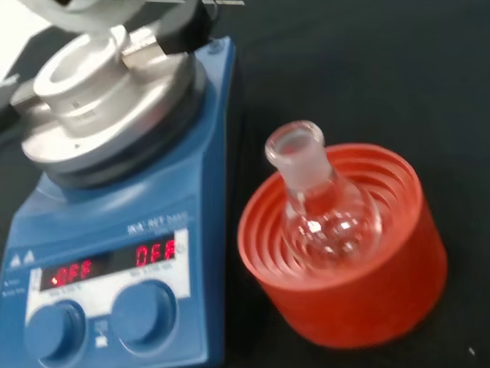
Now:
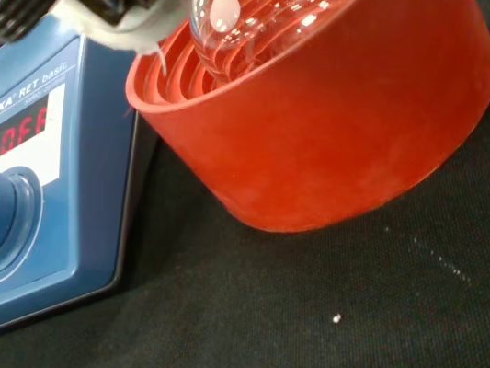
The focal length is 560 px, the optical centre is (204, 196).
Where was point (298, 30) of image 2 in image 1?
[346, 243]
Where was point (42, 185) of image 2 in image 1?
[177, 298]
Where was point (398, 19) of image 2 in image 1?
[404, 266]
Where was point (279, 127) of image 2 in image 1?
[339, 307]
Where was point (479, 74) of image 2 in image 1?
[439, 281]
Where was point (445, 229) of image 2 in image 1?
[417, 367]
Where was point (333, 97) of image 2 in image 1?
[369, 299]
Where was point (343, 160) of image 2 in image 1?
[368, 323]
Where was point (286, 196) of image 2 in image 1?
[334, 334]
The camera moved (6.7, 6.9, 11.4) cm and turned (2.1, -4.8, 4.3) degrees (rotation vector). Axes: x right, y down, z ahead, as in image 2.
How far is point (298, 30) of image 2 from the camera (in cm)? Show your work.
In image 1: (346, 243)
Lens distortion: small
Corrected for the turn = (346, 243) rotated by (-2.1, 4.8, -4.3) degrees = (402, 252)
Disparity in y = 252 − 30 = 222 px
Pixels from centre = 252 − 196 = 56 px
Depth = (focal length × move down − pixels from centre × move ahead) / disparity = (560 × 6.9 − 56 × 11.4) / 222 = (3864 − 638.4) / 222 = 3225.6 / 222 = 14.5 cm
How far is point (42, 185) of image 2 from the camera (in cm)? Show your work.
In image 1: (177, 298)
Lens distortion: small
Corrected for the turn = (177, 298) rotated by (-2.1, 4.8, -4.3) degrees = (232, 319)
Disparity in x = 232 − 42 = 190 px
Pixels from centre = 232 − 204 = 28 px
Depth = (focal length × move right − pixels from centre × move ahead) / disparity = (560 × 6.7 − 28 × 11.4) / 190 = (3752 − 319.2) / 190 = 3432.8 / 190 = 18.1 cm
